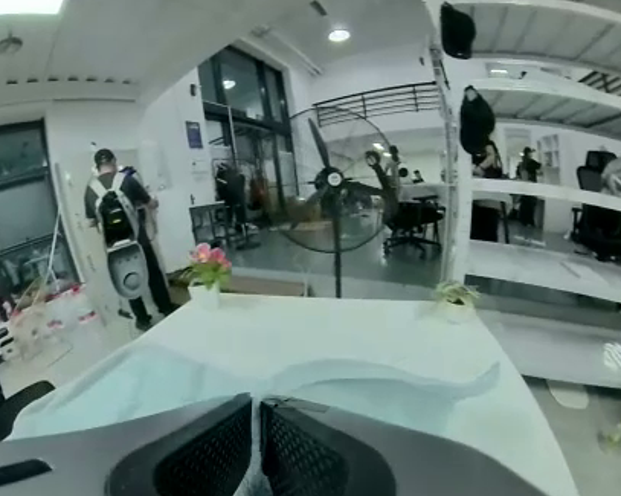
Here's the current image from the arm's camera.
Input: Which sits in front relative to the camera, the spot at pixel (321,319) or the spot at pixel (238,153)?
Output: The spot at pixel (321,319).
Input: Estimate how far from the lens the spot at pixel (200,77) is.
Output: ~3.77 meters.
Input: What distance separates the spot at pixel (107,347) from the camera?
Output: ~1.36 meters.
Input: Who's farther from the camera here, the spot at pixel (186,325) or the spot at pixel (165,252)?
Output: The spot at pixel (165,252).
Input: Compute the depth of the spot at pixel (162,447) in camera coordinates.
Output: ~0.04 meters.
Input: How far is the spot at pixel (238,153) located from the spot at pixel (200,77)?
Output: ~1.74 meters.
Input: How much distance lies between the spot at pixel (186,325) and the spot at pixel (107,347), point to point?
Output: ~1.83 meters.
